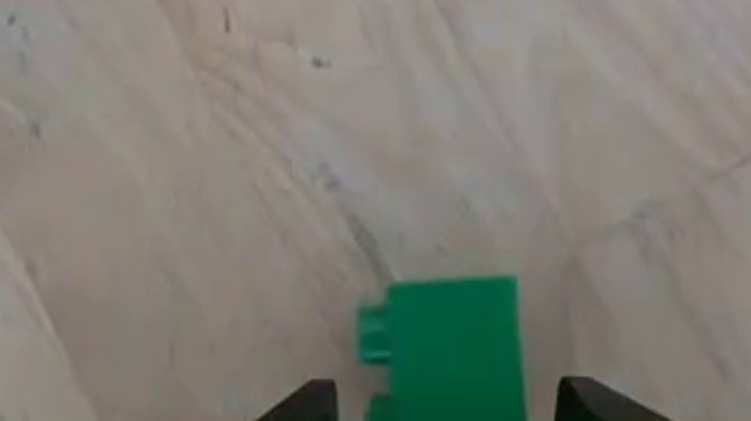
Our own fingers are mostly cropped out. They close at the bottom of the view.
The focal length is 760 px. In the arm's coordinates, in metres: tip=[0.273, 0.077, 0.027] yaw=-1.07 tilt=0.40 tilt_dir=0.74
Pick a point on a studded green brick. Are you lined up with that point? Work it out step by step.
Studded green brick: at (445, 384)
Where the gripper would land: (446, 396)
Gap right in the picture ≈ 0.000 m
Gap up in the picture ≈ 0.001 m
Picture right, in the arm's axes = (cos(yaw), sin(yaw)) = (cos(-1.07), sin(-1.07)) = (0.480, -0.877)
Picture up, in the arm's axes = (-sin(yaw), cos(yaw)) = (0.877, 0.480)
Move = gap right × picture right + gap up × picture up = 0.000 × (0.480, -0.877) + 0.001 × (0.877, 0.480) = (0.001, 0.000) m
Goal = tip + move = (0.273, 0.077) + (0.001, 0.000) = (0.274, 0.077) m
Distance to move = √(0.001² + 0.000²) = 0.001 m
Lined up (within 0.02 m)? 0.001 < 0.02, so yes
